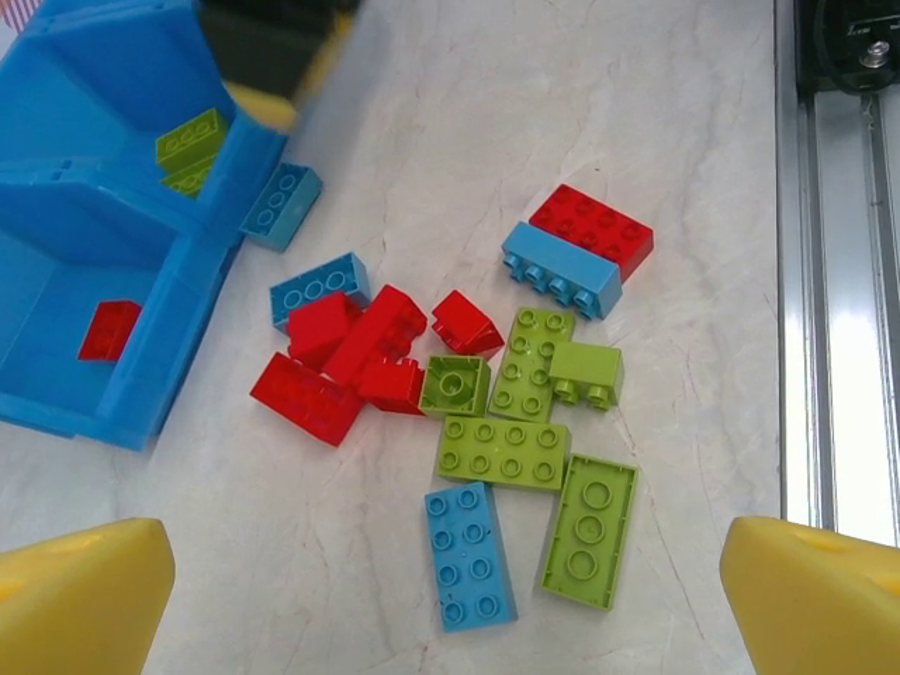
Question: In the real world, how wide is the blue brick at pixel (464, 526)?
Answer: approx. 3.3 centimeters

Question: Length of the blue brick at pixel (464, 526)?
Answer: approx. 6.2 centimeters

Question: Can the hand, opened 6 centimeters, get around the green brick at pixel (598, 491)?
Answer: yes

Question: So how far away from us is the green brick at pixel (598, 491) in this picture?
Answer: approx. 26.1 centimeters

